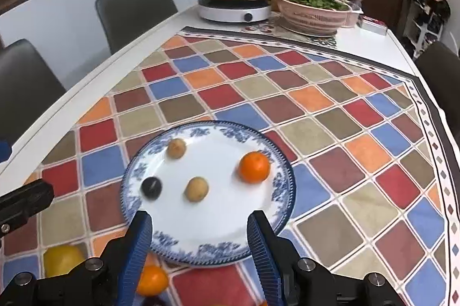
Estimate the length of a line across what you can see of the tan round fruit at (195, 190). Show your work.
Actual size ≈ 3.3 cm
Edge pixels: (189, 201), (204, 178)
Apparent size = sqrt((204 - 189)^2 + (201 - 178)^2) = 27 px
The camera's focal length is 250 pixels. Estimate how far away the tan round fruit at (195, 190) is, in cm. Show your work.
Depth = focal length * actual size / apparent size = 250 * 3.3 / 27 = 30.6 cm
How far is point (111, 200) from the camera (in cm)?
31.5
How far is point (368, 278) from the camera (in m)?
0.065
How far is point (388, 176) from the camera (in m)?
0.300
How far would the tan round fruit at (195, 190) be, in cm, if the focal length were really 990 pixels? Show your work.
Depth = focal length * actual size / apparent size = 990 * 3.3 / 27 = 121.0 cm
